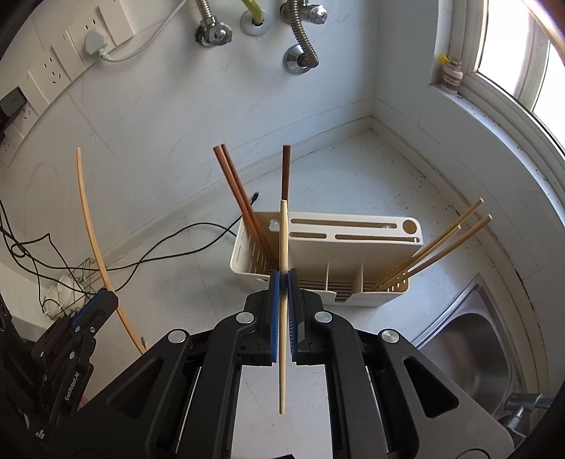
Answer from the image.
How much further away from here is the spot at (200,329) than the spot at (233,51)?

91 millimeters

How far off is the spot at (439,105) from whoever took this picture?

303 millimeters

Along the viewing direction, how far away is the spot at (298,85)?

370 millimeters

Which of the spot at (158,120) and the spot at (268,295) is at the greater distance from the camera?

the spot at (158,120)

